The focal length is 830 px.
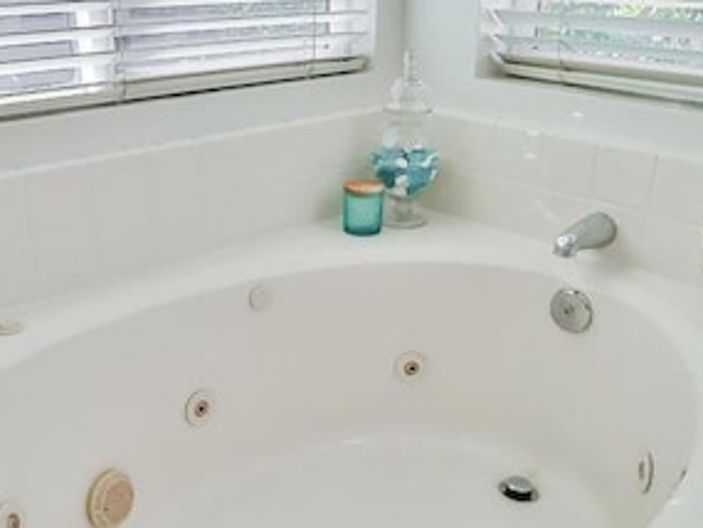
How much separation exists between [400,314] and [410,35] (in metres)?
0.63

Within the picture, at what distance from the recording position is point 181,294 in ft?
4.60

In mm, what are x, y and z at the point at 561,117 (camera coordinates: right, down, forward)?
(406, -285, 1659)

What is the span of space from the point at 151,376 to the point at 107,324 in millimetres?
137

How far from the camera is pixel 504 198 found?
1738 mm

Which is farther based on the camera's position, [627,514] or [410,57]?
[410,57]

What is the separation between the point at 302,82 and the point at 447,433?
0.78m

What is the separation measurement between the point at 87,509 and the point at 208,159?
2.12 ft

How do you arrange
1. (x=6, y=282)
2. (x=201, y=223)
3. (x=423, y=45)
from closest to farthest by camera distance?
1. (x=6, y=282)
2. (x=201, y=223)
3. (x=423, y=45)

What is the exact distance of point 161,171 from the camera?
4.76 ft

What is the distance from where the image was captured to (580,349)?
1.55 meters

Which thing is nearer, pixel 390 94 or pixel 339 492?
pixel 339 492

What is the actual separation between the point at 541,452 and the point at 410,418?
27 centimetres

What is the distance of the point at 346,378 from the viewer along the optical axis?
1683 millimetres

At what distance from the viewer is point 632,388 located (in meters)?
1.45

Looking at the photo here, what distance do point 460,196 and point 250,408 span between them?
0.65 m

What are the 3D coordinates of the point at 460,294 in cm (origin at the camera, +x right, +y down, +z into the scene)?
(21, 6, 166)

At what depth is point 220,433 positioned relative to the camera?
1528 millimetres

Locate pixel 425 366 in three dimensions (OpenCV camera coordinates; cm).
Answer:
(15, 21, 172)

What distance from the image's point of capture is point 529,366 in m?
1.63

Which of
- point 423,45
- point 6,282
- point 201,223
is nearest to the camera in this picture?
point 6,282

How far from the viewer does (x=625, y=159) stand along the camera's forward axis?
154 centimetres

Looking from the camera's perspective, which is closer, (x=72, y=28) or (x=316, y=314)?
(x=72, y=28)
